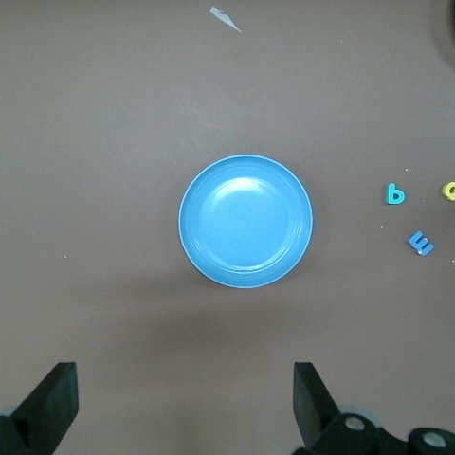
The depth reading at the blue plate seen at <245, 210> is 0.555m.
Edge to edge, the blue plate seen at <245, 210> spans 0.196m.
